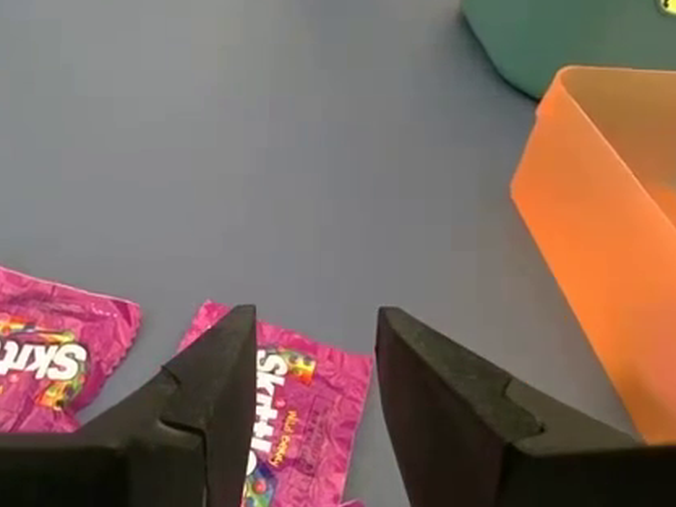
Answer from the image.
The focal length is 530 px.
Operator: Does moving the orange bin at (x=620, y=206) to the image centre require decreasing its x-coordinate?
Robot: Yes.
Operator: For someone facing the lens head-on, which arm, left or right, would have to reach across their body to touch the magenta packet at (x=12, y=344)?
Robot: Left.
